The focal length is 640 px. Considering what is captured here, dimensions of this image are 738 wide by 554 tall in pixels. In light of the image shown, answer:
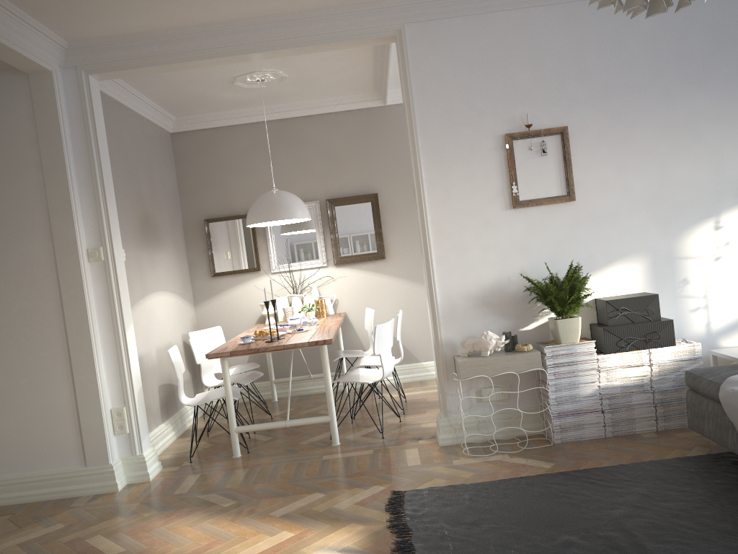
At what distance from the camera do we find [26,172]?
12.9 feet

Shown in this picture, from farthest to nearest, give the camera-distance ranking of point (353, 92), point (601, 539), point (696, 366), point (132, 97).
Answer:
point (353, 92) > point (132, 97) > point (696, 366) > point (601, 539)

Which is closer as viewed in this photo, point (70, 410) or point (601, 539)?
point (601, 539)

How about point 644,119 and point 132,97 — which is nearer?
point 644,119

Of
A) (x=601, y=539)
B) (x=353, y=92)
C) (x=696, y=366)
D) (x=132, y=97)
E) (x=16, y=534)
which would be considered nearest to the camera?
(x=601, y=539)

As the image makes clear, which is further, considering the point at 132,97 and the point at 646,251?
the point at 132,97

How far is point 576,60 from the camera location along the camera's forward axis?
13.1ft

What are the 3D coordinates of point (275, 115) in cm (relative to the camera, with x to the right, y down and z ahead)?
(-89, -163, 610)

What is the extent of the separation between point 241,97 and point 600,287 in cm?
346

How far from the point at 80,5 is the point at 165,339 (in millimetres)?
2690

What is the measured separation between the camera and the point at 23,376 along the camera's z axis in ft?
13.1

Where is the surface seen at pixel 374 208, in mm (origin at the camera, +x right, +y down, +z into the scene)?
(52, -753, 6149)

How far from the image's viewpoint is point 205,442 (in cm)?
490

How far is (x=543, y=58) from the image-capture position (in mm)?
3995

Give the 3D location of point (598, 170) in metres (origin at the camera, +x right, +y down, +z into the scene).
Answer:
(1.45, -0.73, 4.03)

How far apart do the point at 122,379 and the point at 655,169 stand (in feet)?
12.0

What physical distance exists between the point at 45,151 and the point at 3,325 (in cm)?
111

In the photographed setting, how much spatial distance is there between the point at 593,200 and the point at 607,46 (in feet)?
3.14

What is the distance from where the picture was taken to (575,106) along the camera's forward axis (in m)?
4.01

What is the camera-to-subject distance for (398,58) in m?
4.03

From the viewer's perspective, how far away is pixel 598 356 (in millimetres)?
3825

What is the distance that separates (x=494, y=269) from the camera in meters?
4.06

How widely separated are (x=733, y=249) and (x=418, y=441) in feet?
7.72
